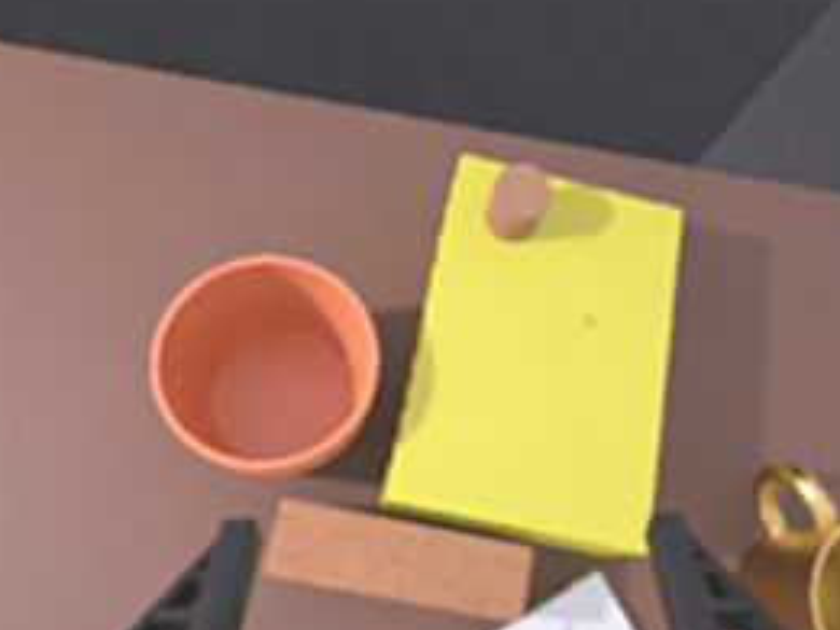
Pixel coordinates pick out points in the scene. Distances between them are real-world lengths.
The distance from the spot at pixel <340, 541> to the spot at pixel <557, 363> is 12.2 centimeters.
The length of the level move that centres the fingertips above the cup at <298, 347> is 9.1 centimeters.
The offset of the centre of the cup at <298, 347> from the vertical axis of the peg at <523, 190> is 13.2 centimeters.
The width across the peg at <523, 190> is 2.7 centimeters.
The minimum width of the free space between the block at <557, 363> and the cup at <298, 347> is 1.5 centimeters.
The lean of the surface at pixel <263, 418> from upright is 90 degrees.
